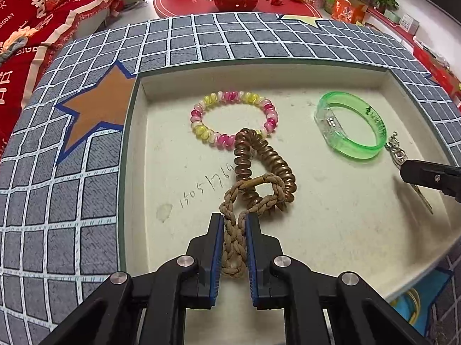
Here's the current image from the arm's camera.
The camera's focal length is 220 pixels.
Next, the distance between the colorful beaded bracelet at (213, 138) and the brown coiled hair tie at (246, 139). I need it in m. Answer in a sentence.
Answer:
The real-world distance between the colorful beaded bracelet at (213, 138) and the brown coiled hair tie at (246, 139) is approximately 0.028 meters.
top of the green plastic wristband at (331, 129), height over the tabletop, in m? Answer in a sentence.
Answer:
The top of the green plastic wristband at (331, 129) is 0.020 meters above the tabletop.
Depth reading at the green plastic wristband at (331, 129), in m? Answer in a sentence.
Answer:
The camera's distance to the green plastic wristband at (331, 129) comes out to 0.166 meters.
